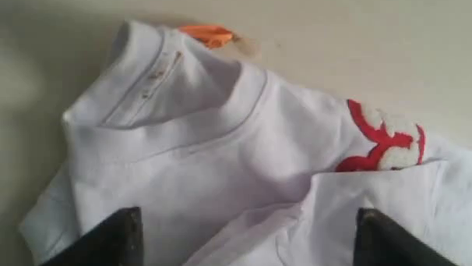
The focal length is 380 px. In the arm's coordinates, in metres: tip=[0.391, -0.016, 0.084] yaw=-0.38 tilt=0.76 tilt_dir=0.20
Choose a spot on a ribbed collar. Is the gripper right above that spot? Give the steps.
Ribbed collar: pixel (179, 119)
Going straight down, the gripper lands at: (129, 200)
Error right in the picture ≈ 0.029 m
Error up in the picture ≈ 0.043 m
Picture right, in the arm's axes = (cos(yaw), sin(yaw)) = (cos(-0.38), sin(-0.38)) = (0.929, -0.371)
Picture up, in the arm's axes = (-sin(yaw), cos(yaw)) = (0.371, 0.929)
Move = error right × picture right + error up × picture up = 0.029 × (0.929, -0.371) + 0.043 × (0.371, 0.929) = (0.043, 0.029) m
Target = tip + move = (0.391, -0.016) + (0.043, 0.029) = (0.434, 0.013) m
Distance to move = √(0.043² + 0.029²) = 0.052 m
Lined up (within 0.02 m)? 0.052 ≥ 0.02, so no
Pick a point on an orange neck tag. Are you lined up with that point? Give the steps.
Orange neck tag: pixel (207, 35)
Going straight down, the gripper lands at: (129, 200)
Error right in the picture ≈ 0.049 m
Error up in the picture ≈ 0.095 m
Picture right, in the arm's axes = (cos(yaw), sin(yaw)) = (cos(-0.38), sin(-0.38)) = (0.929, -0.371)
Picture up, in the arm's axes = (-sin(yaw), cos(yaw)) = (0.371, 0.929)
Move = error right × picture right + error up × picture up = 0.049 × (0.929, -0.371) + 0.095 × (0.371, 0.929) = (0.081, 0.070) m
Target = tip + move = (0.391, -0.016) + (0.081, 0.070) = (0.472, 0.054) m
Distance to move = √(0.081² + 0.070²) = 0.107 m
Lined up (within 0.02 m)? 0.107 ≥ 0.02, so no
